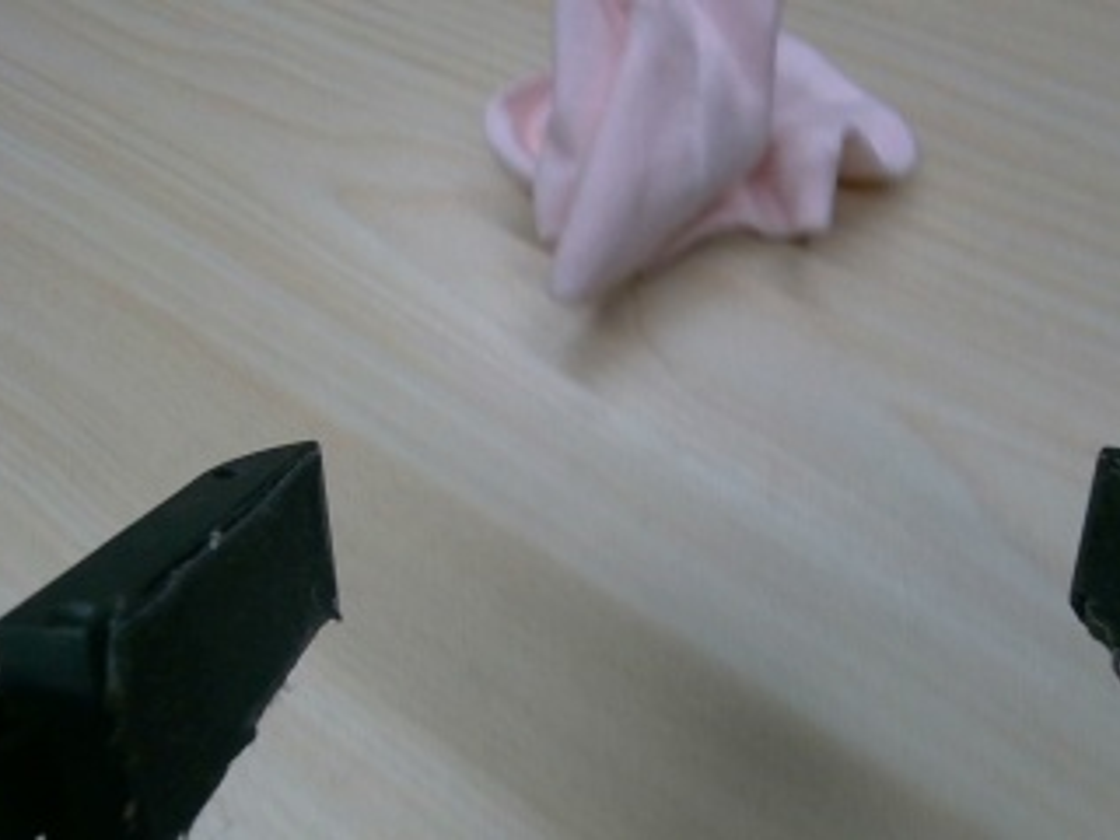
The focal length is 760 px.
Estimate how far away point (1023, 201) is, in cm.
19.5
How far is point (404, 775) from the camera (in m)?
0.14
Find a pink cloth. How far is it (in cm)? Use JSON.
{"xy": [691, 131], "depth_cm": 16.8}
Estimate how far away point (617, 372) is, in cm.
17.9
